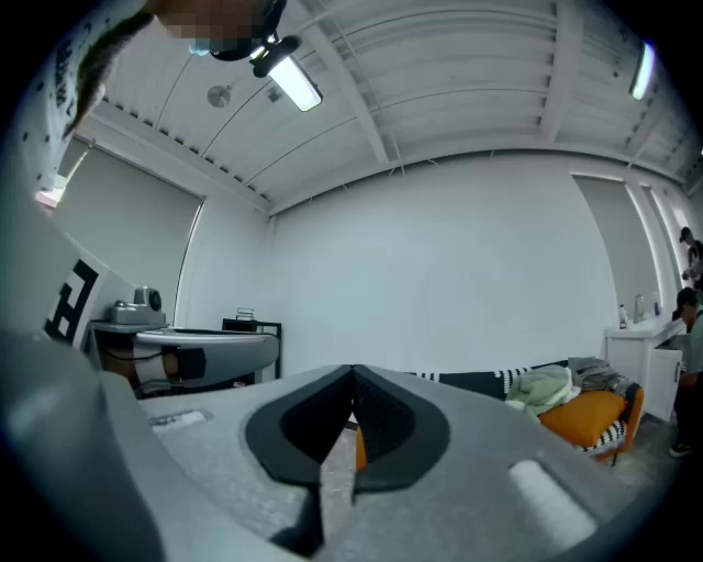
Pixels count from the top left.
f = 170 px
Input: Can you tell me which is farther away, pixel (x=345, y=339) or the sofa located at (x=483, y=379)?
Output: Looks like pixel (x=345, y=339).
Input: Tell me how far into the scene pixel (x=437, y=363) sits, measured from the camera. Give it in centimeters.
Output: 109.4 cm or so.
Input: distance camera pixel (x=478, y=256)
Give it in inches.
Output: About 44.5 in from the camera.
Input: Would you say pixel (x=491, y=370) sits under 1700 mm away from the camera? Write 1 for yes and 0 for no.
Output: 1
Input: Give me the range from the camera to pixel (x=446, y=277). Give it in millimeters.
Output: Its depth is about 1216 mm.
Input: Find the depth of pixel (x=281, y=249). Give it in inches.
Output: Approximately 85.2 in.
